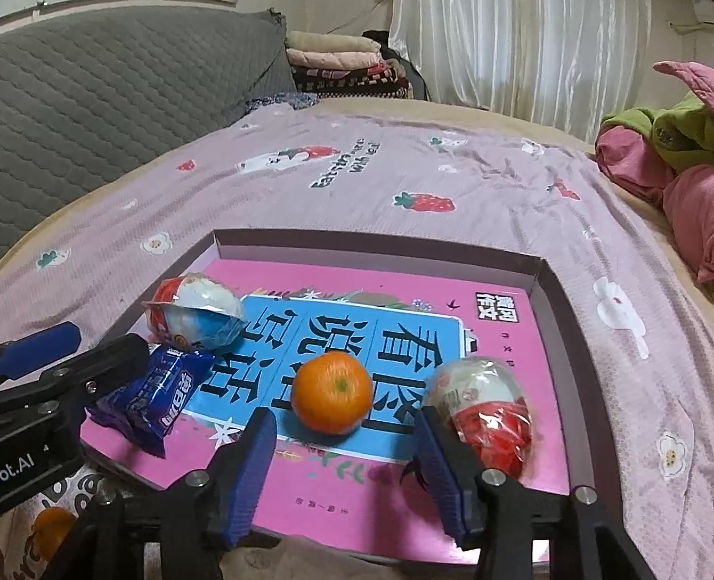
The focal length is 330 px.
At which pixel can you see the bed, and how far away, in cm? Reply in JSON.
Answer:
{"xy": [405, 171], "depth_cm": 47.3}

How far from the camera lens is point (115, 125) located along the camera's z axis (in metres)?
0.60

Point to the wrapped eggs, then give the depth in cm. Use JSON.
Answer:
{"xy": [485, 410], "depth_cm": 10.7}

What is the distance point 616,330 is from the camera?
20.8cm

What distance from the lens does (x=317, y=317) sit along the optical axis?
22.6 centimetres

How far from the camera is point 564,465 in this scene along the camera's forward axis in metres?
0.12

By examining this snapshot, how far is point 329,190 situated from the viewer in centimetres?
41.9

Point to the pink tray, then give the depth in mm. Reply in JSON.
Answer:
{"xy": [559, 304], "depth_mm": 204}

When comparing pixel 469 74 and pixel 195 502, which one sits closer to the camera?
pixel 195 502

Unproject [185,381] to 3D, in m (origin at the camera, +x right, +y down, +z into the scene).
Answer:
(-0.099, 0.050, 0.164)

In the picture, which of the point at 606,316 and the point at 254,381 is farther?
the point at 606,316

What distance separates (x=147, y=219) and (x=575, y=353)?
471 mm

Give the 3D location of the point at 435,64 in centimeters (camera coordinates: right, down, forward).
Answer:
(59.2, -173.5, 200.9)

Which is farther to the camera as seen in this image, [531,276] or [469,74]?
[469,74]

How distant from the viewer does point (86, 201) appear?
1.645 ft

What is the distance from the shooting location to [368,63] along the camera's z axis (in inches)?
58.09

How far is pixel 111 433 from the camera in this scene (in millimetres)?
141

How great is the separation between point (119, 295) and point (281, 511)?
0.848 ft

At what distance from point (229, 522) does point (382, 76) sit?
1.94 meters

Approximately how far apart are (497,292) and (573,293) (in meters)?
0.09
